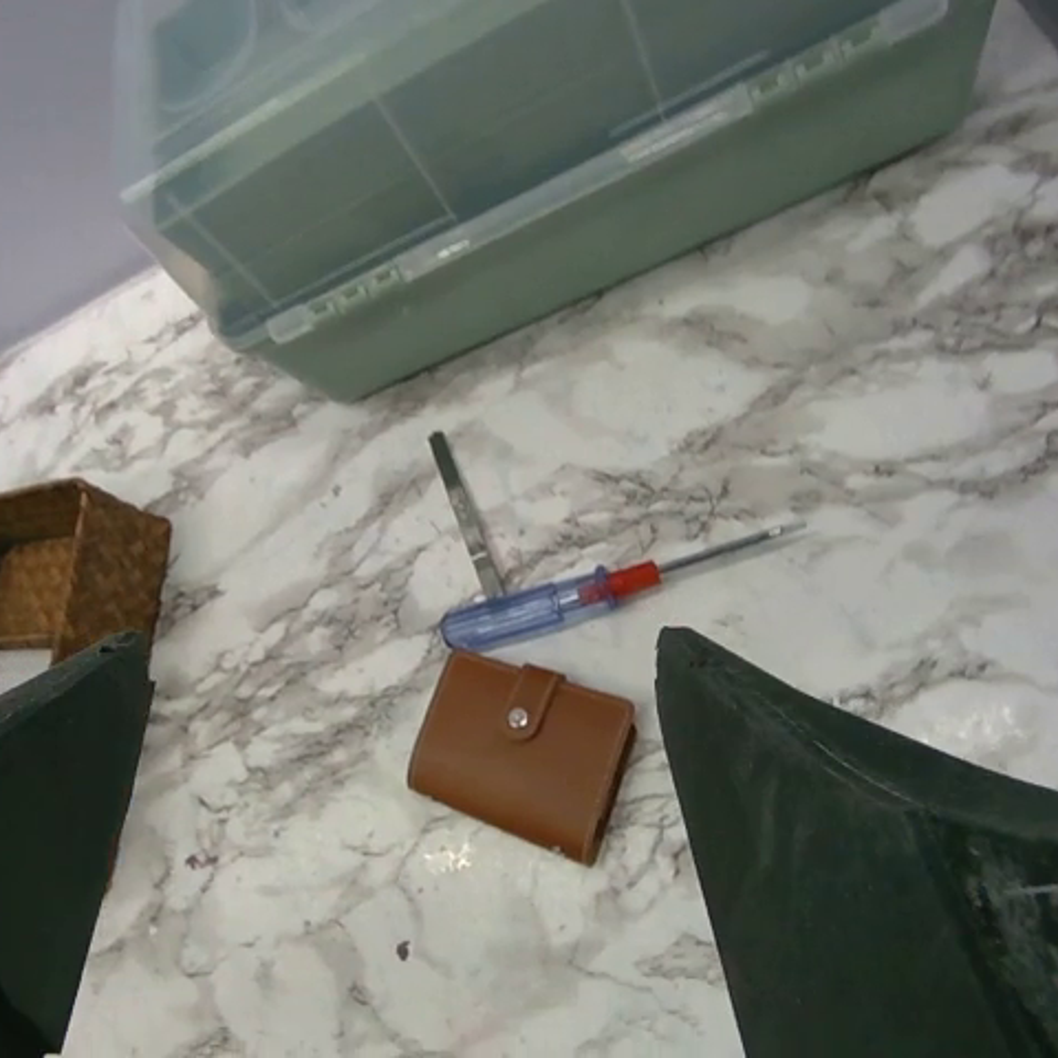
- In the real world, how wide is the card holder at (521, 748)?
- Around 10.5 cm
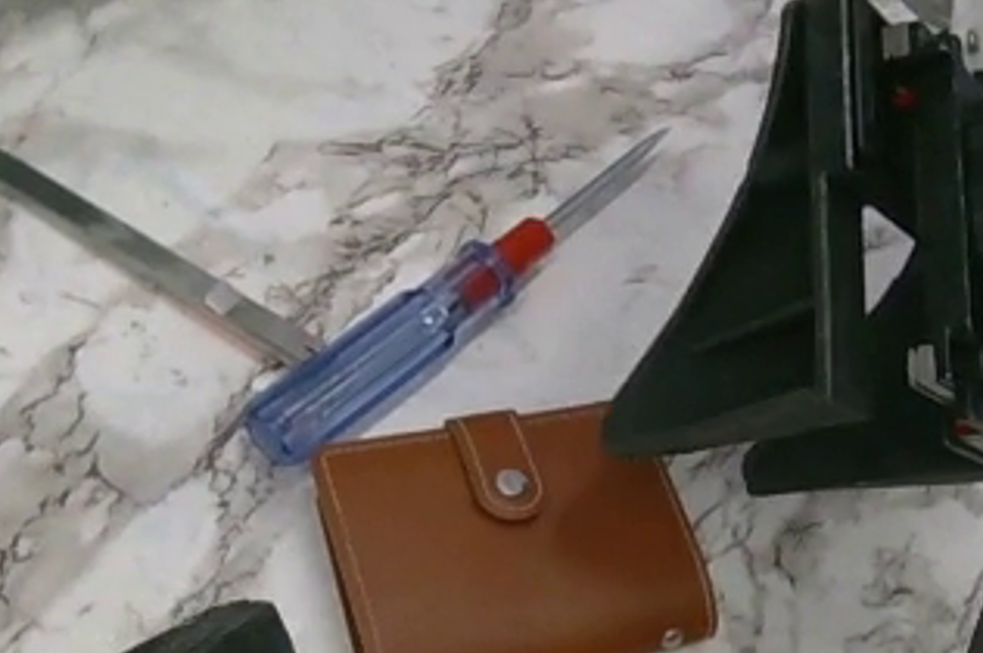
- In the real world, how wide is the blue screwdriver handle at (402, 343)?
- Around 2.5 cm
